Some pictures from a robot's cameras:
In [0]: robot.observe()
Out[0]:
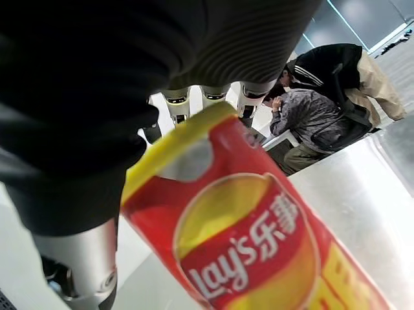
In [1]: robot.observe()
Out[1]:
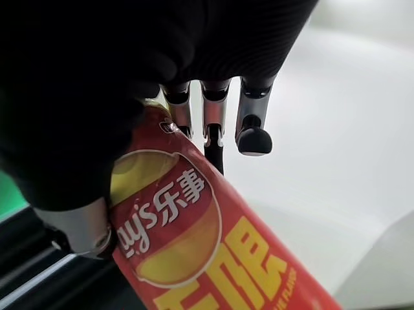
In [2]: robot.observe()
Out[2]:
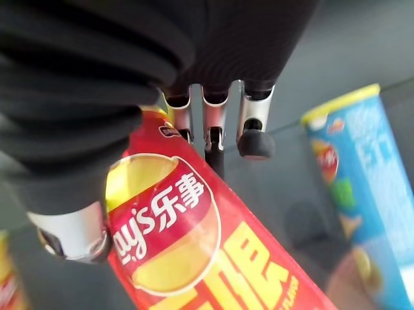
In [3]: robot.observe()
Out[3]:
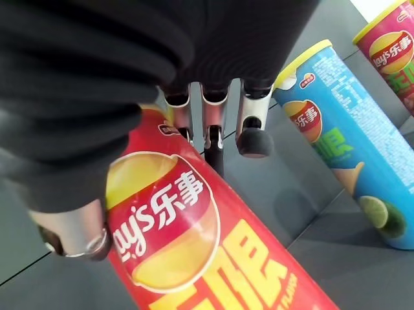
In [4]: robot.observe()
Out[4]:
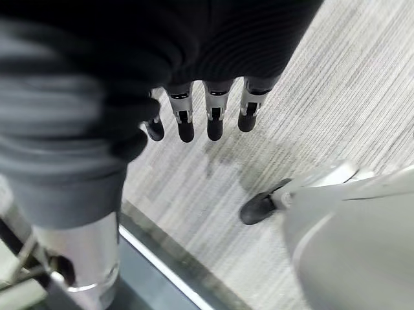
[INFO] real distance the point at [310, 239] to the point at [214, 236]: 422 mm
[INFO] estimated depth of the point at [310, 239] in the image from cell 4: 180 mm
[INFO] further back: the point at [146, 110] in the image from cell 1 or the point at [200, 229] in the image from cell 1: the point at [146, 110] in the image from cell 1
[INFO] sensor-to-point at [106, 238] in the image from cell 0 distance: 69 mm
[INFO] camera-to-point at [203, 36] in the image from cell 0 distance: 59 mm
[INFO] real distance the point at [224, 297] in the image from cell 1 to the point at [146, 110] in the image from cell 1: 90 mm
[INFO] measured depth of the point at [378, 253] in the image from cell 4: 120 mm
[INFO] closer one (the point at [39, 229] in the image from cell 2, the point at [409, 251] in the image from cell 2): the point at [39, 229] in the image from cell 2
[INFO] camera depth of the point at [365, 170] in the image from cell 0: 355 mm
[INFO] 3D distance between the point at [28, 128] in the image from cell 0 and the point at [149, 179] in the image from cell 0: 55 mm
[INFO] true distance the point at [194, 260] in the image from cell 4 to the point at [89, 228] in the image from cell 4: 570 mm
